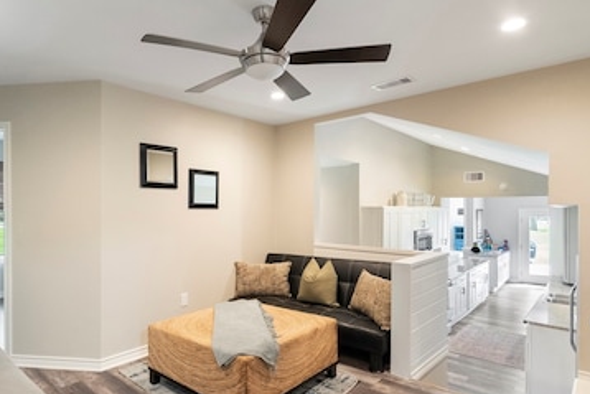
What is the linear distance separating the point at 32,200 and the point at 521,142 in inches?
164

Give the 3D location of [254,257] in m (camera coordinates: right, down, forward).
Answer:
(-0.55, 0.77, 4.62)

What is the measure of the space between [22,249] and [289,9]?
3.02m

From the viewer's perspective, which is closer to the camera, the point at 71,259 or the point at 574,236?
the point at 71,259

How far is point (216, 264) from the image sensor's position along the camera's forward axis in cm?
410

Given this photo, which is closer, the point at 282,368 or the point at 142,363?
the point at 282,368

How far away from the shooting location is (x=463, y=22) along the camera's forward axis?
2393 mm

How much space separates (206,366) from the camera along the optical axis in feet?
7.69

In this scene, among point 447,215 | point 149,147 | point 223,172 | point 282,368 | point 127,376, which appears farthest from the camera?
point 447,215

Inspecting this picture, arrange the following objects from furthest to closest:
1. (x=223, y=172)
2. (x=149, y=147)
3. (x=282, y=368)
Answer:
(x=223, y=172)
(x=149, y=147)
(x=282, y=368)

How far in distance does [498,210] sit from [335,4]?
9.45 meters

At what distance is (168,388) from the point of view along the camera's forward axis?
2.73 meters

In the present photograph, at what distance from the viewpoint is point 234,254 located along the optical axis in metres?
4.33

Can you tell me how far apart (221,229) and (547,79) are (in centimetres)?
322

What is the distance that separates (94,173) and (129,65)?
972 mm

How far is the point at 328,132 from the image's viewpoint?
16.7ft

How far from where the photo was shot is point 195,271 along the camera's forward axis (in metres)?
3.86

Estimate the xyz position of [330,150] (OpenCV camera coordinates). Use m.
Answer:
(0.41, -0.61, 5.13)

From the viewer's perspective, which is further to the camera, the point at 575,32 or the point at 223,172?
the point at 223,172

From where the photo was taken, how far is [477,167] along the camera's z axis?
7.30 meters

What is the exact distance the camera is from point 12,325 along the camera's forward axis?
2.99 m

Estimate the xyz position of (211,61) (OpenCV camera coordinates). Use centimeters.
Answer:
(-65, -100, 276)

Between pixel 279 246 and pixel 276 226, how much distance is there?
0.26m
